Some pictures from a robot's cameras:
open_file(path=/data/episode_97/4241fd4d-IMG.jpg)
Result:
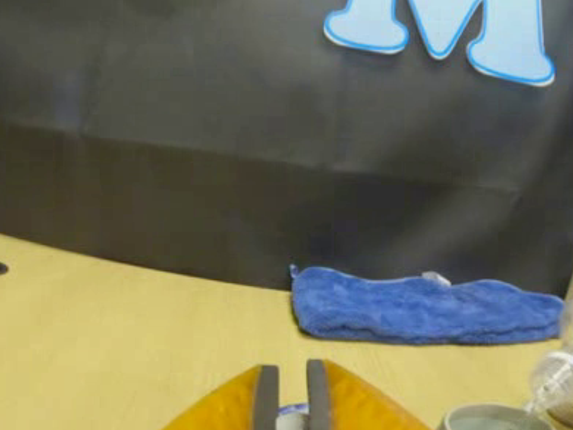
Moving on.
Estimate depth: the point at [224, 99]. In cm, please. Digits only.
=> 62.0
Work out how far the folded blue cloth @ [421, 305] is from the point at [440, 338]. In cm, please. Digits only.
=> 7.7
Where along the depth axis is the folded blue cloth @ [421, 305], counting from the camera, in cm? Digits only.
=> 57.7
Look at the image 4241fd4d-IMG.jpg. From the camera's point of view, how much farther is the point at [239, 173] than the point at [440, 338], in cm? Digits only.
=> 13.4
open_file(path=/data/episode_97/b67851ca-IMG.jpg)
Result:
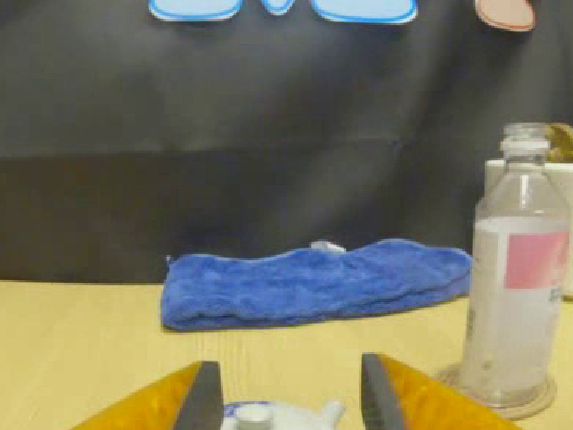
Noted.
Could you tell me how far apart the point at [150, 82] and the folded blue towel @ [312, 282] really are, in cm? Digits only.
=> 36.0
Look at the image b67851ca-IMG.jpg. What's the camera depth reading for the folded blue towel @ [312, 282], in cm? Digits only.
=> 54.4
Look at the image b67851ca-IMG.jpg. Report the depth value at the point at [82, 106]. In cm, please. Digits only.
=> 56.4
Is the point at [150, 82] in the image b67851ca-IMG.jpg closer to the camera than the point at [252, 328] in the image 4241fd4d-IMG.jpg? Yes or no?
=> No
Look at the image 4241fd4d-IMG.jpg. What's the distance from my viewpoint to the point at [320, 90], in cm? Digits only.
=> 63.4
